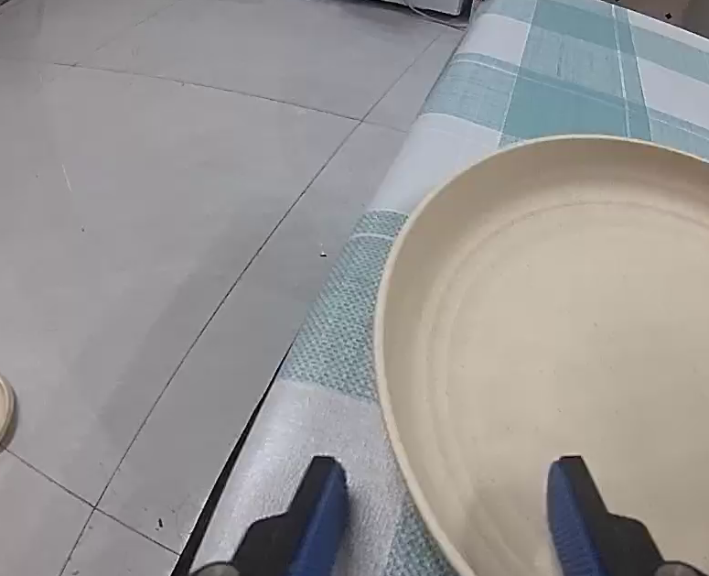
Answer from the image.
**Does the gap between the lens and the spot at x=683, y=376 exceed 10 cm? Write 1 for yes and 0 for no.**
1

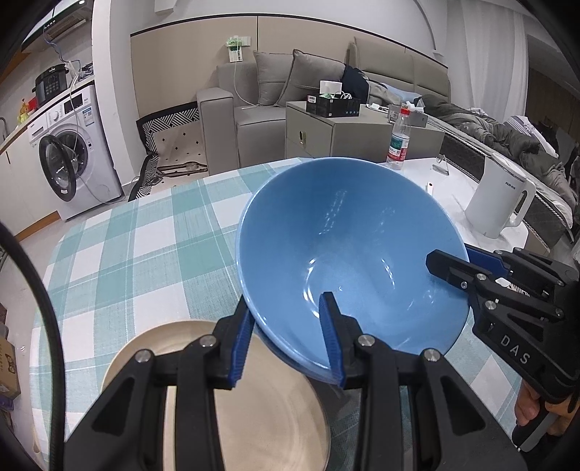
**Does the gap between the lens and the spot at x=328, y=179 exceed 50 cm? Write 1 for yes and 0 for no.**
0

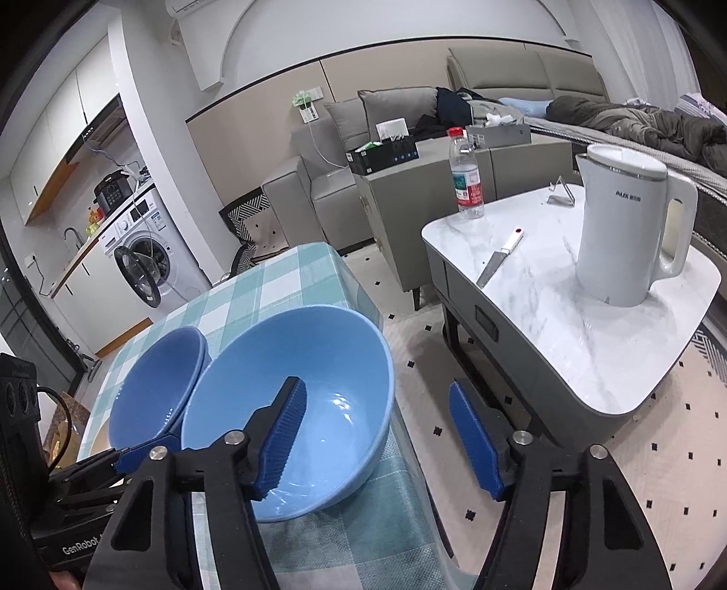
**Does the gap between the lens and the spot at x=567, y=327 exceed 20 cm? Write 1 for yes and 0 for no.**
1

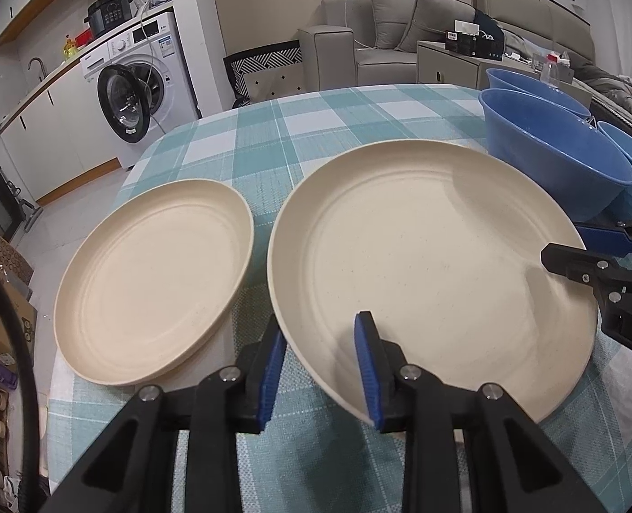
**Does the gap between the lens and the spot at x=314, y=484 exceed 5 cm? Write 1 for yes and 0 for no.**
1

